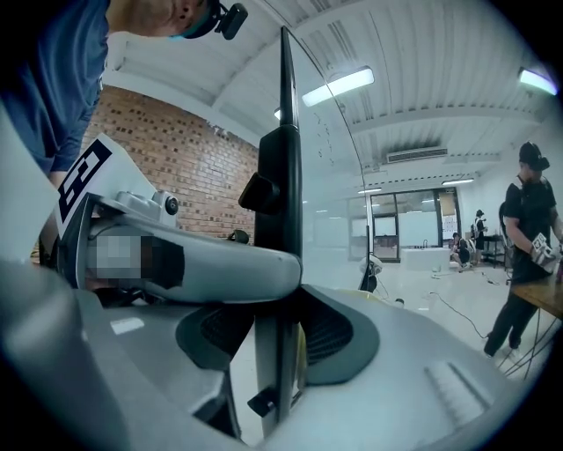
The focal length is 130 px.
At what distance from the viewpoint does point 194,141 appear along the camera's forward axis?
1.058m

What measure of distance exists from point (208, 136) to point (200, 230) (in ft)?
3.234

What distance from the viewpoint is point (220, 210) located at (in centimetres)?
129.0

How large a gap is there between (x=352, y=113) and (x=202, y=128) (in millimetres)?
1888

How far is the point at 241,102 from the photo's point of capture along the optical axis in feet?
4.108

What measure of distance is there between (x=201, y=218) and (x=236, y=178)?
0.616 metres

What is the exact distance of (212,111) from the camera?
1169 mm

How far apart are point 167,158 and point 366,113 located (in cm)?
239.8

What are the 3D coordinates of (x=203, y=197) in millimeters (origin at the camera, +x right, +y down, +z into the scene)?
(-744, -234, 1154)

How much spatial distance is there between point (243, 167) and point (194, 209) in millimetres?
784

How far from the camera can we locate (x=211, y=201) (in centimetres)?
121.8

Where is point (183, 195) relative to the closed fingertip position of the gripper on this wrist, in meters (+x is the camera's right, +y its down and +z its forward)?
(-0.856, -0.291, 0.896)

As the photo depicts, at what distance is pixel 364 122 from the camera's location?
1.459 m

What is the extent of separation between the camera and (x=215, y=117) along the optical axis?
1.212m

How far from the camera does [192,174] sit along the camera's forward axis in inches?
41.86

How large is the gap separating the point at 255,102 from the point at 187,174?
1204 millimetres

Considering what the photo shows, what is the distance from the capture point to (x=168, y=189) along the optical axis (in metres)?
0.899

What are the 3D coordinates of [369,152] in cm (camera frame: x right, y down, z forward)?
(172.6, -136.3, 215.1)

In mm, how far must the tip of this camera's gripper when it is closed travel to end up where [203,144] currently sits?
1546

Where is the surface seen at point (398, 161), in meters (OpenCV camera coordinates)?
(2.147, -1.104, 1.817)
